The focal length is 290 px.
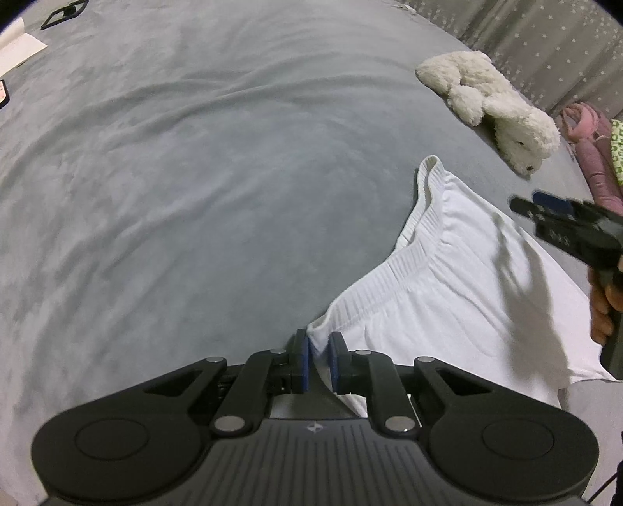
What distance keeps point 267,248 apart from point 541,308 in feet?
1.004

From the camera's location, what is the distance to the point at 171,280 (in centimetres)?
14.9

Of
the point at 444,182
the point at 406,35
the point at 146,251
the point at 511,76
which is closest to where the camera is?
the point at 146,251

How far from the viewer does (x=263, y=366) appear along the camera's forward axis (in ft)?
0.309

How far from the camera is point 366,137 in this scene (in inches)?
10.00

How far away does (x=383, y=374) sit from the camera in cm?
8.8

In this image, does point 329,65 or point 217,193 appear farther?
point 329,65

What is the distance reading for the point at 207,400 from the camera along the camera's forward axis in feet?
0.246

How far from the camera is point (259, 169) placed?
197mm

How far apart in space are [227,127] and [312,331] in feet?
0.557

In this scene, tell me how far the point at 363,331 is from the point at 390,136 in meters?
0.208

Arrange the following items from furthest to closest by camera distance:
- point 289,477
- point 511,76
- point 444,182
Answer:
point 511,76
point 444,182
point 289,477

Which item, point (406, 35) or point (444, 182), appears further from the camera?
point (406, 35)

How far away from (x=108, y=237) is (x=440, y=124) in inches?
15.50

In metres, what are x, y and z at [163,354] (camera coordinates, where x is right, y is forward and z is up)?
(-0.079, 0.132, -0.044)

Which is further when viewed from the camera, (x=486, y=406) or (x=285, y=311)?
(x=285, y=311)

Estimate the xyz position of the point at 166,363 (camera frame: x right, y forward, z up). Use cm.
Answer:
(-7.6, 13.1, -4.9)

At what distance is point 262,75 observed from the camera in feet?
0.812

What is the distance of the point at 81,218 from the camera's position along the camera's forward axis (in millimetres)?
139

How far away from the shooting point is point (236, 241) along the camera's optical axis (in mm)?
171

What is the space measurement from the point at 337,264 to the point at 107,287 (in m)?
0.143

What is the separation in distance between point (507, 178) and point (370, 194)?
29.3cm

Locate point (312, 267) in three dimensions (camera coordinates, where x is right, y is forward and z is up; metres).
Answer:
(-0.001, 0.181, 0.001)
